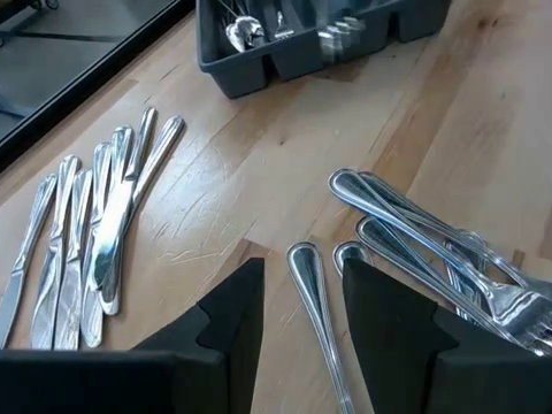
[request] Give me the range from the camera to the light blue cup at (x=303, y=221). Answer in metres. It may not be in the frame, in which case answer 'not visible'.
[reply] not visible
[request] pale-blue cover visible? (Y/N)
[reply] N
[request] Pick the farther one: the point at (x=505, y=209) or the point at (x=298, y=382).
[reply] the point at (x=505, y=209)
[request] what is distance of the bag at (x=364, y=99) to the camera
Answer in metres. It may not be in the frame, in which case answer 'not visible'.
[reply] not visible
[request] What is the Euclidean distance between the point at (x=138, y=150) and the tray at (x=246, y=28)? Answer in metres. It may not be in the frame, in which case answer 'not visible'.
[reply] 0.180 m
